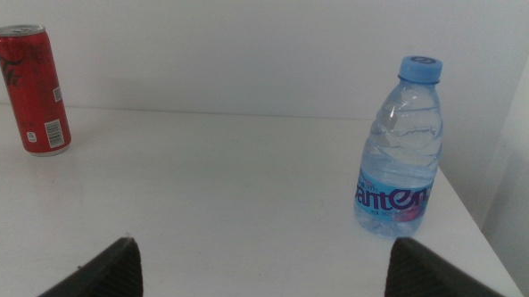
**Question:** How far is the bottle from where the fingertips are?
[A] 0.12 metres [B] 0.27 metres [C] 0.18 metres [D] 0.40 metres
**Answer:** B

**Question:** to point at the red can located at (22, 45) how must the gripper move in left right and up down
[A] 0.25 metres to the left and 0.04 metres up [B] 0.25 metres to the left and 0.04 metres down [C] 0.25 metres to the right and 0.04 metres down [D] 0.25 metres to the right and 0.04 metres up
**Answer:** A

**Question:** remaining gripper advance to the red can?
[A] 0.35 metres [B] 0.20 metres
**Answer:** A

